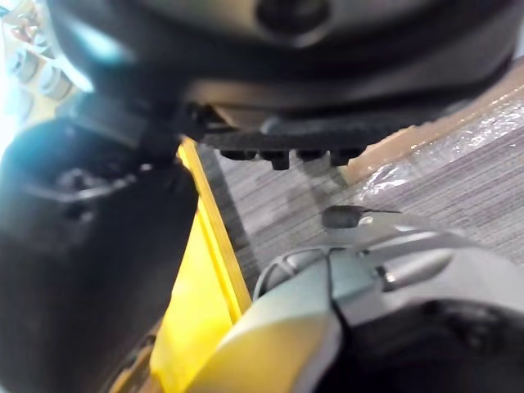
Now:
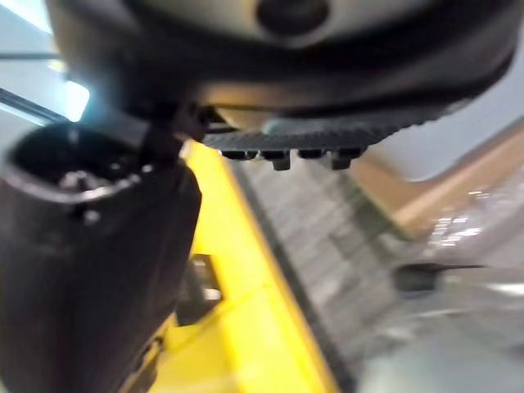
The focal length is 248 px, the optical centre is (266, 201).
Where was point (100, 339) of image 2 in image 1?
on the gripper
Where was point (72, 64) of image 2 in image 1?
moved
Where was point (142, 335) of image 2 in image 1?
on the gripper
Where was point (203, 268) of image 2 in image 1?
hidden
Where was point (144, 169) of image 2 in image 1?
on the gripper
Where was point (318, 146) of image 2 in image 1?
on the gripper
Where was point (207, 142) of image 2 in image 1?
on the gripper
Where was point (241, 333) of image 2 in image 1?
hidden
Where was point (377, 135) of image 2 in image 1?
on the gripper
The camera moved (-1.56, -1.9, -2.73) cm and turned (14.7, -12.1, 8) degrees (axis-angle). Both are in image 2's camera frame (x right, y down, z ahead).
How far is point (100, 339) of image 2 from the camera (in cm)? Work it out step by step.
In image 1: it moves with the camera, so can't triangulate
Depth ≈ 4.7 cm
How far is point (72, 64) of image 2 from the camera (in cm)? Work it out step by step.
In image 1: it moved, so can't triangulate
Depth ≈ 4.1 cm
